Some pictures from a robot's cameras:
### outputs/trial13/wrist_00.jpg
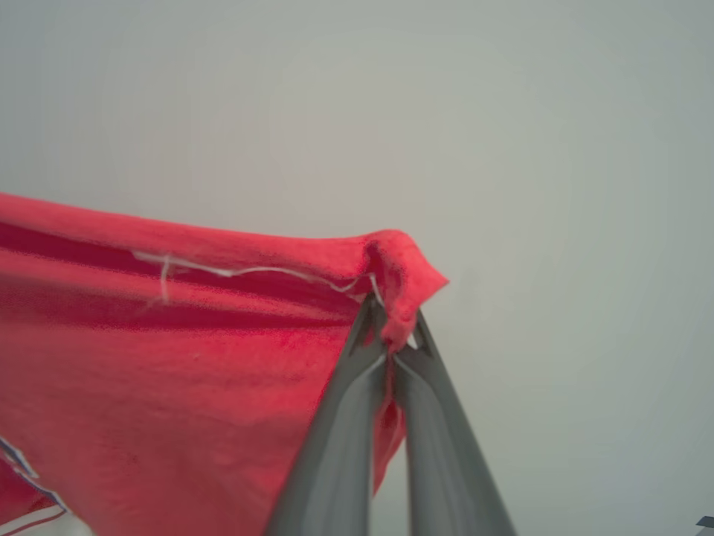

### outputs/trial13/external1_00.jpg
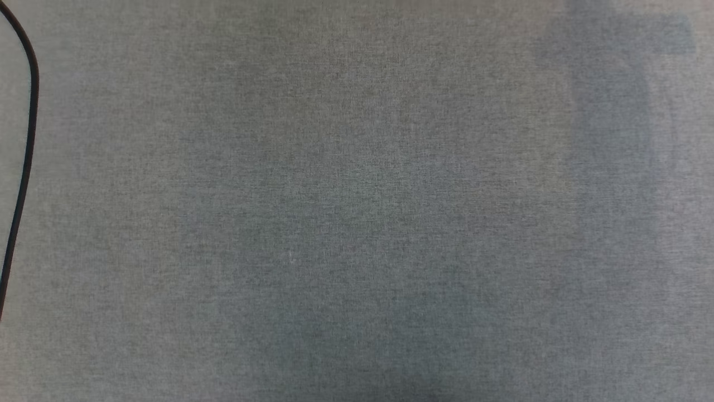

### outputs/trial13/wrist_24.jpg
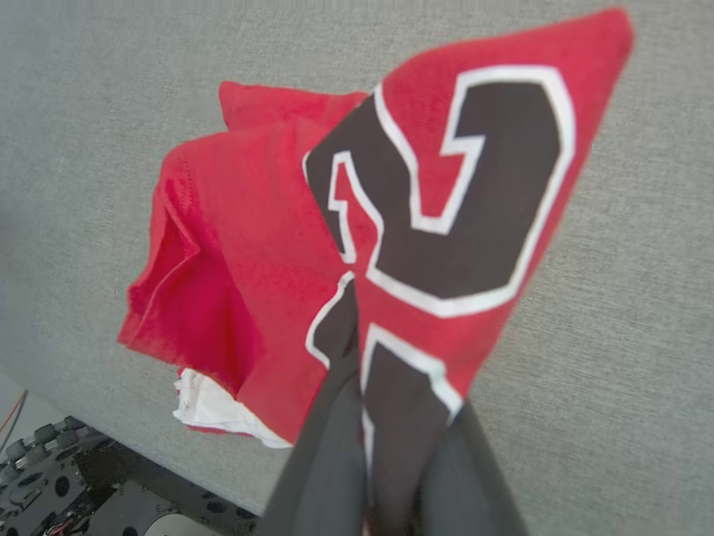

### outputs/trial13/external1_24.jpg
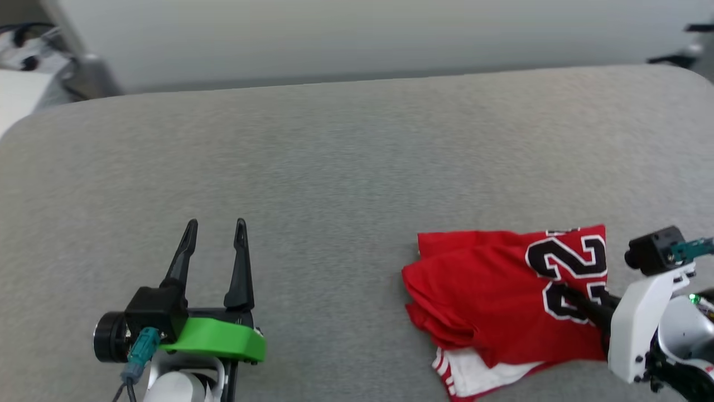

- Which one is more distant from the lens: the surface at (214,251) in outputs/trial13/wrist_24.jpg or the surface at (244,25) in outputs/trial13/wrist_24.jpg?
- the surface at (244,25) in outputs/trial13/wrist_24.jpg
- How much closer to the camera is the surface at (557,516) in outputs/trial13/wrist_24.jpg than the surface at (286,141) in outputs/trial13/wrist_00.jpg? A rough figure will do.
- 167 mm
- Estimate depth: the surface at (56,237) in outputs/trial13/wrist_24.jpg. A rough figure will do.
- 274 mm
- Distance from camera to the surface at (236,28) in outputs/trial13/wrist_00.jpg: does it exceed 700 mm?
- no
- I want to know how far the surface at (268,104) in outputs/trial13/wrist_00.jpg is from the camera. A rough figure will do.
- 315 mm
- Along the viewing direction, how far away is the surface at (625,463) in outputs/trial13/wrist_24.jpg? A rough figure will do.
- 151 mm
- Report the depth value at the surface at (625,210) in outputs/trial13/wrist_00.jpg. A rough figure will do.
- 311 mm
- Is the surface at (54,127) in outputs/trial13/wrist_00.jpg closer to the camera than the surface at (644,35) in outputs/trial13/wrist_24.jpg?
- no
